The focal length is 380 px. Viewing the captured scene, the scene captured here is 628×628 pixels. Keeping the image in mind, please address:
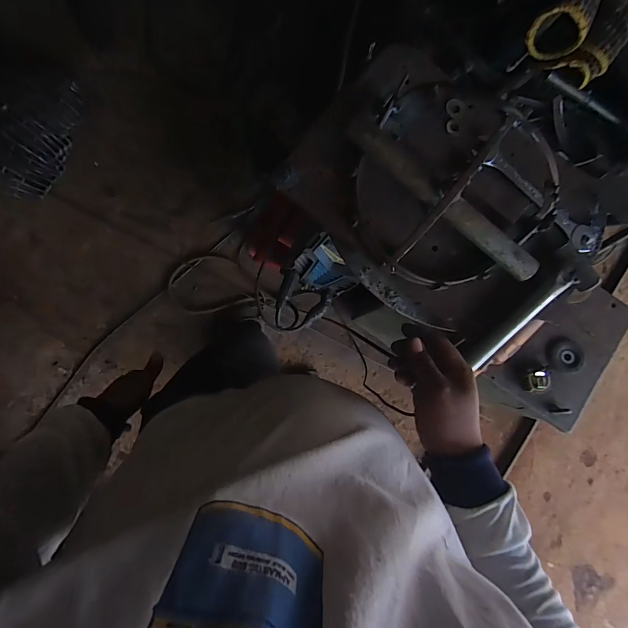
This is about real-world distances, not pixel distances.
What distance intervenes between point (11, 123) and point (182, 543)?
1.46m

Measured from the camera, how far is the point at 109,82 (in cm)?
128.7

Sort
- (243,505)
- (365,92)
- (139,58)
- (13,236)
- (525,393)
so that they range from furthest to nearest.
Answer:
(139,58) > (13,236) > (525,393) > (365,92) > (243,505)

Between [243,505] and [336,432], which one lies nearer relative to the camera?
[243,505]

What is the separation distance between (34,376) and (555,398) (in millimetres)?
1401

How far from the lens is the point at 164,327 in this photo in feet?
4.07

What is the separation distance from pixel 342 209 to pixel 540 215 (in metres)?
0.25

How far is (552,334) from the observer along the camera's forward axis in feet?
2.69

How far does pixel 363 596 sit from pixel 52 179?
1.47 m

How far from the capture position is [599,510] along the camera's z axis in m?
1.37

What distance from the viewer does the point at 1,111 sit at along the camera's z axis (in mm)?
1135

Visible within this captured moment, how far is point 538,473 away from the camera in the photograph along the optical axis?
128.5 cm

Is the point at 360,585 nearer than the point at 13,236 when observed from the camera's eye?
Yes

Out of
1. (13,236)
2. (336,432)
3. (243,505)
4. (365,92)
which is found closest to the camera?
(243,505)

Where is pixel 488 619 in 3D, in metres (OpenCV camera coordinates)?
(0.096, 0.168, 0.211)

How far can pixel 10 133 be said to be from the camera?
114.3 centimetres

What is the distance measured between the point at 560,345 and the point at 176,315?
1.07 metres

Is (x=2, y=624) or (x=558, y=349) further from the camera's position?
(x=558, y=349)

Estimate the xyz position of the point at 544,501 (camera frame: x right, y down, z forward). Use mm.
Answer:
(797, 646, 1322)

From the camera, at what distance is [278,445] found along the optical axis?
0.896 ft

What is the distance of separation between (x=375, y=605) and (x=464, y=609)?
7.4cm

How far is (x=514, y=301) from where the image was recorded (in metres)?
0.51

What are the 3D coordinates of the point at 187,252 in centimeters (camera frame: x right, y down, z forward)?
(-42.2, -20.6, 127.4)
